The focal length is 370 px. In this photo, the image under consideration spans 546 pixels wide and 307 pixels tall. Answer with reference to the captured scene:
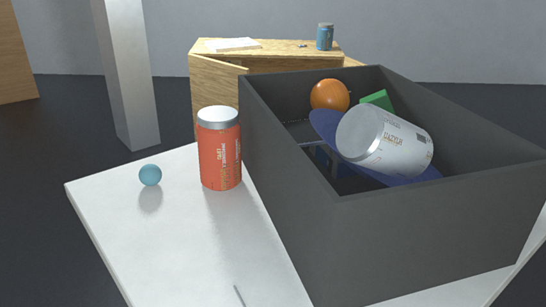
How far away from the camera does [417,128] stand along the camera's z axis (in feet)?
1.549

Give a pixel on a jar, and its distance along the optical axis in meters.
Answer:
(219, 147), 0.606 meters

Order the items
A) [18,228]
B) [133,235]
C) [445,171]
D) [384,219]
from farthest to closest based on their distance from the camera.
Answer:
[18,228] > [445,171] > [133,235] > [384,219]

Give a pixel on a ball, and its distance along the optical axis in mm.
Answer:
[150, 174], 639 mm

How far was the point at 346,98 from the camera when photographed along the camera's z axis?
0.680m

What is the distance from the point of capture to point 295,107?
0.745 m

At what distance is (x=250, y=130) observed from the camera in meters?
0.642

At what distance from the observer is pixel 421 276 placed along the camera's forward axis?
46.3cm

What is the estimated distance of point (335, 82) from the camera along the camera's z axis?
2.233 ft

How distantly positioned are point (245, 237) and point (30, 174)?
7.340ft

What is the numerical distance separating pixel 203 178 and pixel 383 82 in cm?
40.3

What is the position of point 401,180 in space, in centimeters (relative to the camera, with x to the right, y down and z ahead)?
(19.0, 4.0, 55.0)

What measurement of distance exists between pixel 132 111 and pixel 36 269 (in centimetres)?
111.4

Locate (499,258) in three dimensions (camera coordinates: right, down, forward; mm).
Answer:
(303, 140, 502)

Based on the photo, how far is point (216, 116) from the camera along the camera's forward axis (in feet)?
1.986

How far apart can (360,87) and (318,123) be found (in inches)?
9.99

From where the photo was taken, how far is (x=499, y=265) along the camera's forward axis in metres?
0.512

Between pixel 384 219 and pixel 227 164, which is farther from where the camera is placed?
pixel 227 164

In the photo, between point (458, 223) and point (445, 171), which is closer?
point (458, 223)

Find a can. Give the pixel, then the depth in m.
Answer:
(383, 142), 0.422 m
